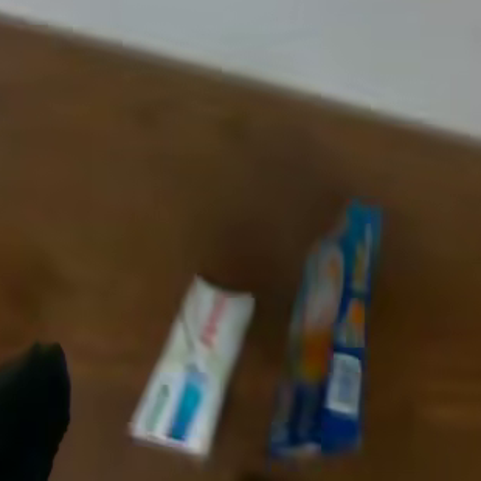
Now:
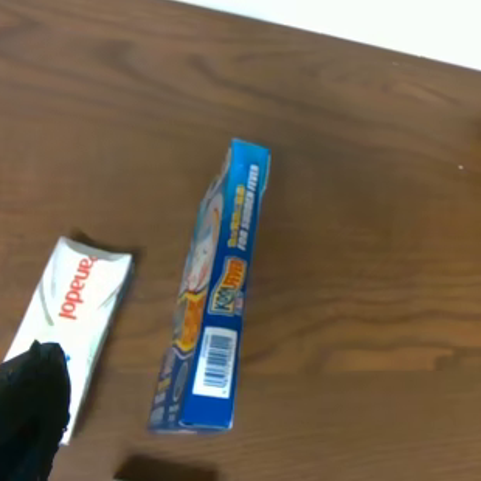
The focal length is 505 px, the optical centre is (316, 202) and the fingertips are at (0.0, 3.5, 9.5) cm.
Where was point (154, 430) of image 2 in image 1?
[275, 452]
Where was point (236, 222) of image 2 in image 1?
[358, 270]
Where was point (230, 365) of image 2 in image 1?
[357, 390]
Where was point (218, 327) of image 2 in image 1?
[347, 357]
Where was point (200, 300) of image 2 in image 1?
[327, 333]
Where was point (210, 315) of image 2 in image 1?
[338, 346]
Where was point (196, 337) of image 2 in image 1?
[324, 365]
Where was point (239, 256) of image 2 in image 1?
[360, 299]
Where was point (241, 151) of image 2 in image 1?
[358, 212]
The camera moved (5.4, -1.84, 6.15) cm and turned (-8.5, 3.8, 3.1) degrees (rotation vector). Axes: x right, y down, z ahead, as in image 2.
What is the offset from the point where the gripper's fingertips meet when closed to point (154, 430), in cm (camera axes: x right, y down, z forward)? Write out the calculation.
Match in image 1: (275, 452)
Lens distortion: small
Without the rotation = (275, 452) rotated by (8.5, -3.8, -3.1) degrees = (255, 368)
Disparity in x = 255 - 154 = 101 px
Pixels from centre = 255 - 316 = -61 px
Depth = (focal length * move right - pixels from centre * move ahead) / disparity = (505 * 5.4 - (-61) * 6.15) / 101 = (2727 - (-375.15)) / 101 = 3102.15 / 101 = 30.7 cm
Right of the camera = (x - centre x) * depth / focal length = (154 - 316) * 30.7 / 505 = -9.8 cm
Down from the camera = (y - centre y) * depth / focal length = (430 - 202) * 30.7 / 505 = 13.9 cm
Offset = (right, down, depth) - fingertips = (-9.8, 13.9, 30.7) - (0.0, 3.5, 9.5) = (-9.8, 10.4, 21.2) cm
Between the fingers? no
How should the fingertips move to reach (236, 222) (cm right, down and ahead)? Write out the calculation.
Match in image 1: (358, 270)
Lens distortion: small
Without the rotation = (358, 270) rotated by (8.5, -3.8, -3.1) degrees = (326, 193)
Disparity in x = 326 - 236 = 90 px
Pixels from centre = 326 - 316 = 10 px
Depth = (focal length * move right - pixels from centre * move ahead) / disparity = (505 * 5.4 - 10 * 6.15) / 90 = (2727 - 61.5) / 90 = 2665.5 / 90 = 29.6 cm
Right of the camera = (x - centre x) * depth / focal length = (236 - 316) * 29.6 / 505 = -4.7 cm
Down from the camera = (y - centre y) * depth / focal length = (222 - 202) * 29.6 / 505 = 1.2 cm
Offset = (right, down, depth) - fingertips = (-4.7, 1.2, 29.6) - (0.0, 3.5, 9.5) = (-4.7, -2.3, 20.1) cm
Between the fingers? no
